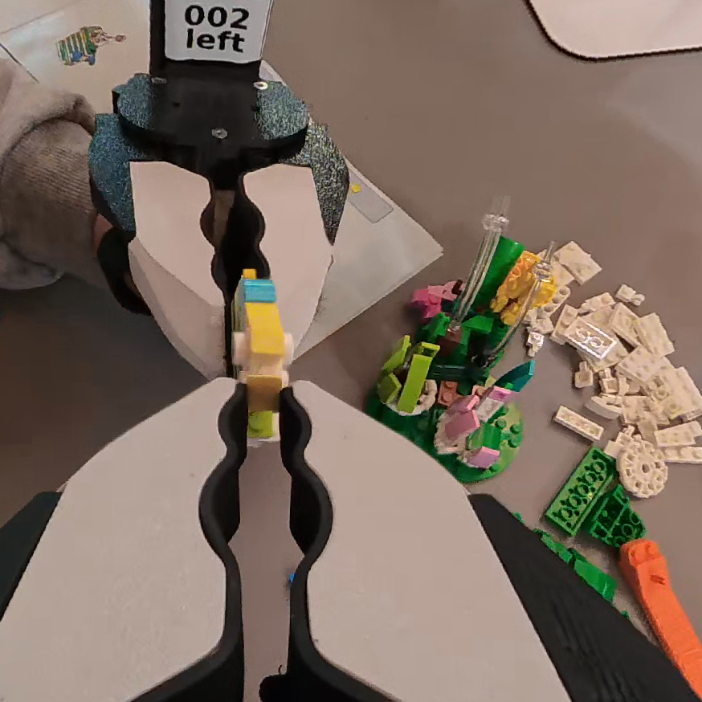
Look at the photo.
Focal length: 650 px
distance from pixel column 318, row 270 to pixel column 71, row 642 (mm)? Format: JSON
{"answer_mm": 153}
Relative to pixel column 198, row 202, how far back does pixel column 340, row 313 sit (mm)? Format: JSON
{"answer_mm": 142}
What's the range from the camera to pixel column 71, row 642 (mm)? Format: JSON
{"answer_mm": 66}
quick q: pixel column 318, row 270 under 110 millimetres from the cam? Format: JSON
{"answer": false}
